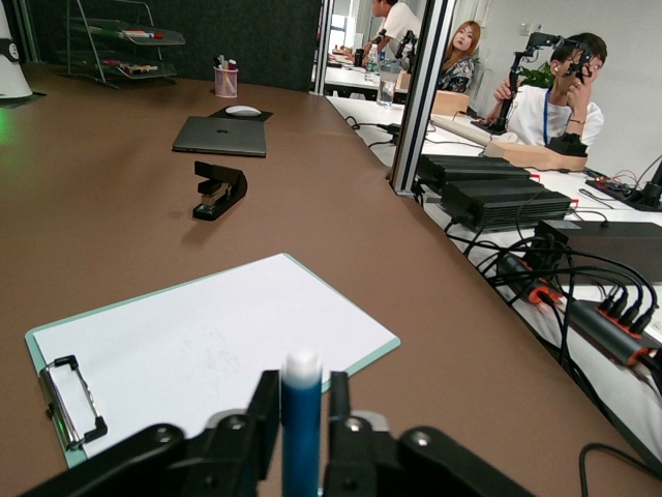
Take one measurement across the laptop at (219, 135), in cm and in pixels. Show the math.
True size ≈ 21.1 cm
Edge pixels: (179, 133), (265, 139)
Apparent size = √((265 − 179)² + (139 − 133)²) = 86 px
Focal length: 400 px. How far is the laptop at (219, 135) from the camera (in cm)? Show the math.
Distance = focal length × true size ÷ apparent size = 400 × 21.1 ÷ 86 = 98.1 cm
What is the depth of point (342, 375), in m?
0.152
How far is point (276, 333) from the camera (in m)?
0.425
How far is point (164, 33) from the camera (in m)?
1.490
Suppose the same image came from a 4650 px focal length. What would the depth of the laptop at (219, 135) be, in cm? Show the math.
Distance = focal length × true size ÷ apparent size = 4650 × 21.1 ÷ 86 = 1140.9 cm
